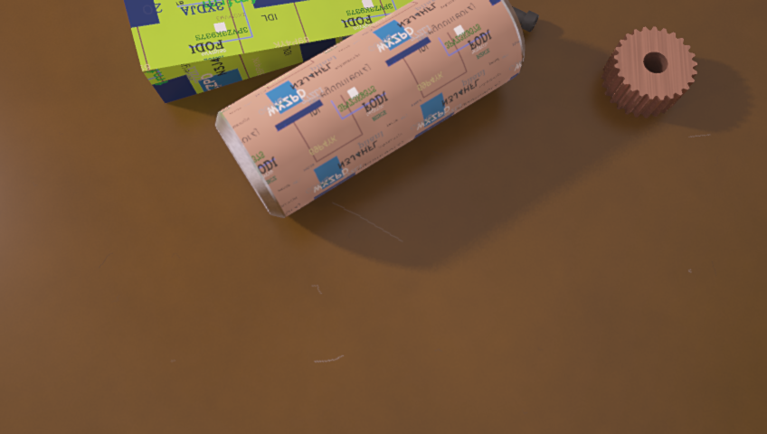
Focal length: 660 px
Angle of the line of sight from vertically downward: 17 degrees
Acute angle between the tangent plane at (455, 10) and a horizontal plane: 4 degrees
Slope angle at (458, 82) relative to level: 56 degrees
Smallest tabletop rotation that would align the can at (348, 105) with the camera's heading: 58 degrees
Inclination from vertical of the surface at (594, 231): 90 degrees
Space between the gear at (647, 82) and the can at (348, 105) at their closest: 0.044 m
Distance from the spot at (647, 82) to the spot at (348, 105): 0.142 m
